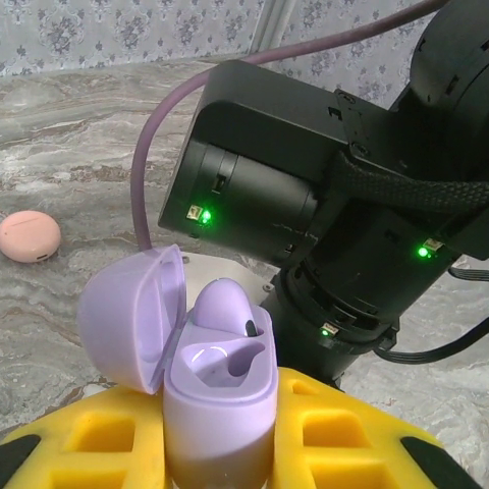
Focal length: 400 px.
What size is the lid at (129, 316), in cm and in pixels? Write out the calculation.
True span: about 2.5 cm
Opposite edges: (107, 376), (154, 250)
Apparent span = sqrt((154 - 107)^2 + (376 - 250)^2) = 134 px
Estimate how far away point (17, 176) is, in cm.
39.2
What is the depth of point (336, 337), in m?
0.18
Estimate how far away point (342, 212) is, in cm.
14.7
